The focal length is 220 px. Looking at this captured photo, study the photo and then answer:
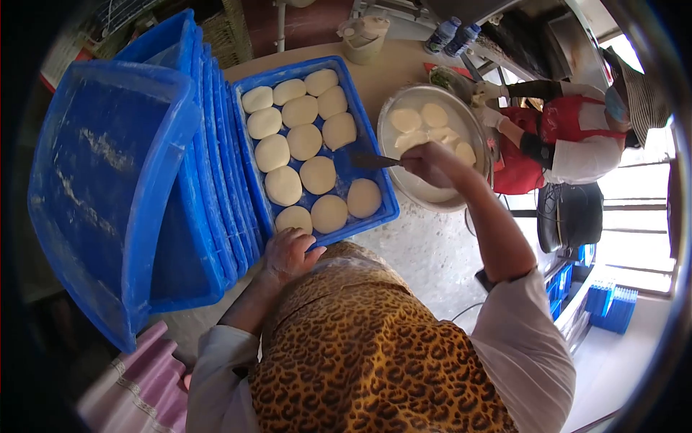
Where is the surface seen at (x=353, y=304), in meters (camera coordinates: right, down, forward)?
(0.003, 0.140, 0.300)

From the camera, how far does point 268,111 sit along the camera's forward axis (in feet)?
1.677

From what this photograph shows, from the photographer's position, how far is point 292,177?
0.523 meters

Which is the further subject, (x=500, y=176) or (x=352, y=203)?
(x=500, y=176)

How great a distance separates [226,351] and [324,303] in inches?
7.30

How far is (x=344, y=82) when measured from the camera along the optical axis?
1.731 feet

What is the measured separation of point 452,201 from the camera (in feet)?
1.824

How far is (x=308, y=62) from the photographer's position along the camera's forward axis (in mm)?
485

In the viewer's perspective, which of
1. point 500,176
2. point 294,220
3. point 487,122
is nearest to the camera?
point 294,220

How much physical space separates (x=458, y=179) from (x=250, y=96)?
536 millimetres

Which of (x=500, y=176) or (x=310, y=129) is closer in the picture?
(x=310, y=129)

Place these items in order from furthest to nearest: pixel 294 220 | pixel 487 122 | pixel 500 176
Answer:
pixel 500 176 > pixel 487 122 > pixel 294 220

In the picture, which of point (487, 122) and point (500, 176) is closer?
point (487, 122)

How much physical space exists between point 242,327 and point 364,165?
40.1 cm

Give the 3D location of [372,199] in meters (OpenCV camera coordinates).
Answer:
(0.054, -0.022, 0.562)

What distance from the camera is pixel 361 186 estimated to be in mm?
553

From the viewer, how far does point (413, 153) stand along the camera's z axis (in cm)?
39.6

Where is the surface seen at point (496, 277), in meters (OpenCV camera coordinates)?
(0.255, 0.121, 0.314)

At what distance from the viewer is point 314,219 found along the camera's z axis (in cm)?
53.7

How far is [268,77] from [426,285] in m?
1.559

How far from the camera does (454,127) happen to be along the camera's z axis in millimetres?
661

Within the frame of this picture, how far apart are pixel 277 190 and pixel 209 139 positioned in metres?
0.237

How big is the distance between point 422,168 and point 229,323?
44.9 centimetres
